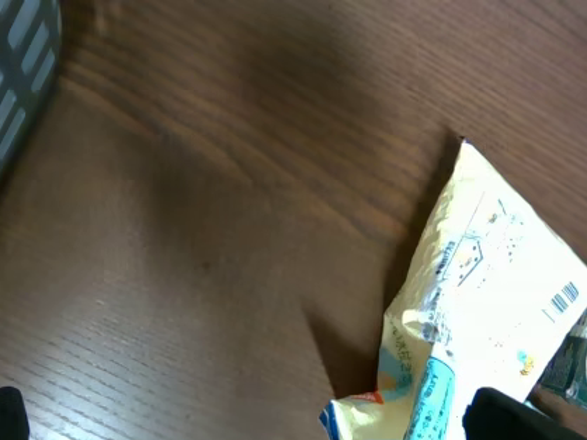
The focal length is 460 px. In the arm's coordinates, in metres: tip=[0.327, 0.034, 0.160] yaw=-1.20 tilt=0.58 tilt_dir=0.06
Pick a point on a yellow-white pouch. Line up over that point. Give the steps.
Yellow-white pouch: pixel (499, 290)
Going straight down, the gripper lands at: (182, 338)
Gap right in the picture ≈ 0.169 m
Gap up in the picture ≈ 0.029 m
Picture right, in the arm's axes = (cos(yaw), sin(yaw)) = (cos(-1.20), sin(-1.20)) = (0.362, -0.932)
Picture up, in the arm's axes = (-sin(yaw), cos(yaw)) = (0.932, 0.362)
Move = gap right · picture right + gap up · picture up = 0.169 · (0.362, -0.932) + 0.029 · (0.932, 0.362) = (0.088, -0.147) m
Target = tip + move = (0.327, 0.034) + (0.088, -0.147) = (0.415, -0.113) m
Length of the move = √(0.088² + (-0.147)²) = 0.171 m
Lined up already (within 0.02 m)? 0.171 ≥ 0.02, so no
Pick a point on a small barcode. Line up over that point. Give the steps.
Small barcode: pixel (565, 297)
Going straight down, the gripper lands at: (182, 338)
Gap right in the picture ≈ 0.219 m
Gap up in the picture ≈ 0.025 m
Picture right, in the arm's axes = (cos(yaw), sin(yaw)) = (cos(-1.20), sin(-1.20)) = (0.362, -0.932)
Picture up, in the arm's axes = (-sin(yaw), cos(yaw)) = (0.932, 0.362)
Move = gap right · picture right + gap up · picture up = 0.219 · (0.362, -0.932) + 0.025 · (0.932, 0.362) = (0.103, -0.195) m
Target = tip + move = (0.327, 0.034) + (0.103, -0.195) = (0.430, -0.161) m
Length of the move = √(0.103² + (-0.195)²) = 0.221 m
Lined up already (within 0.02 m)? 0.221 ≥ 0.02, so no
